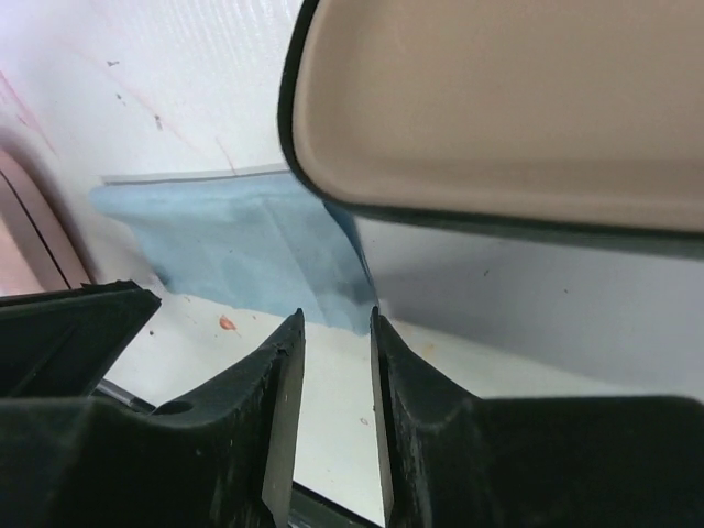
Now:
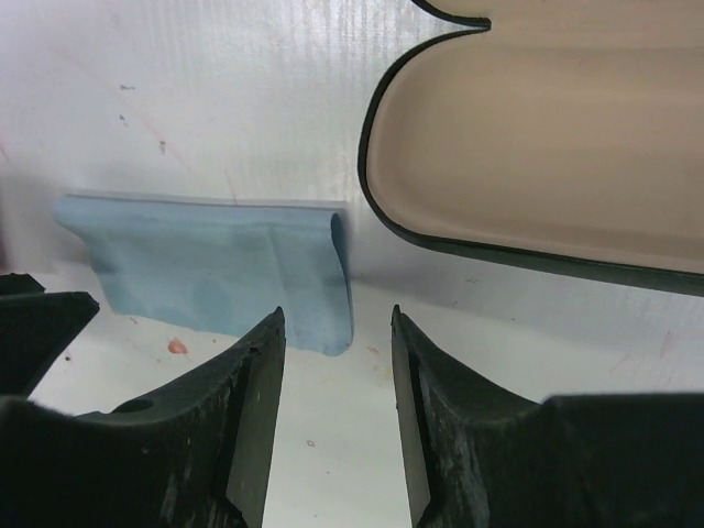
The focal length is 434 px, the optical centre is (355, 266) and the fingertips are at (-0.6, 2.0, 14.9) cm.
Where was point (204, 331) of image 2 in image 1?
[243, 308]
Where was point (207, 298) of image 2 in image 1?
[236, 275]
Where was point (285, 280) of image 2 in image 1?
[295, 253]
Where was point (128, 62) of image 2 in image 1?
[105, 34]
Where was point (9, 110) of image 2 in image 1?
[41, 107]
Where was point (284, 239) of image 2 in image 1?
[280, 209]
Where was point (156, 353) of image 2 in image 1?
[213, 329]
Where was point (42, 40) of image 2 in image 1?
[38, 29]
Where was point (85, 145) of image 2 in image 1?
[101, 131]
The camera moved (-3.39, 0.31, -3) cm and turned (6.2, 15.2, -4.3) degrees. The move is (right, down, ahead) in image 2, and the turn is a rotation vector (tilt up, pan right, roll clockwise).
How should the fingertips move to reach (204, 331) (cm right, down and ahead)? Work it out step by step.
Match in image 1: (243, 308)
Lens distortion: small
With the camera's turn undone = (243, 308) rotated by (-6.2, -15.2, 4.3) degrees = (99, 350)
Disparity in x = 99 − 204 = -105 px
Pixels from centre = 99 − 355 = -256 px
Depth = (focal length × move right − pixels from centre × move ahead) ÷ disparity = (434 × (-3.39) − (-256) × (-3)) ÷ (-105) = (-1471.26 − 768) ÷ (-105) = -2239.26 ÷ (-105) = 21.3 cm
Right of the camera = (x − centre x) × depth ÷ focal length = (204 − 355) × 21.3 ÷ 434 = -7.4 cm
Down from the camera = (y − centre y) × depth ÷ focal length = (331 − 266) × 21.3 ÷ 434 = 3.2 cm
From the fingertips = (right, down, depth) − fingertips = (-7.4, 3.2, 21.3) − (-0.6, 2.0, 14.9) = (-6.8, 1.2, 6.4) cm
Between the fingers? no
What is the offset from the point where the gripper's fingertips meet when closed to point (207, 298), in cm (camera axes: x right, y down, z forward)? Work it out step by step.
Match in image 1: (236, 275)
Lens distortion: small
With the camera's turn undone = (236, 275) rotated by (-6.2, -15.2, 4.3) degrees = (95, 312)
Disparity in x = 95 − 207 = -112 px
Pixels from centre = 95 − 355 = -260 px
Depth = (focal length × move right − pixels from centre × move ahead) ÷ disparity = (434 × (-3.39) − (-260) × (-3)) ÷ (-112) = (-1471.26 − 780) ÷ (-112) = -2251.26 ÷ (-112) = 20.1 cm
Right of the camera = (x − centre x) × depth ÷ focal length = (207 − 355) × 20.1 ÷ 434 = -6.9 cm
Down from the camera = (y − centre y) × depth ÷ focal length = (298 − 266) × 20.1 ÷ 434 = 1.5 cm
From the fingertips = (right, down, depth) − fingertips = (-6.9, 1.5, 20.1) − (-0.6, 2.0, 14.9) = (-6.3, -0.5, 5.2) cm
Between the fingers? no
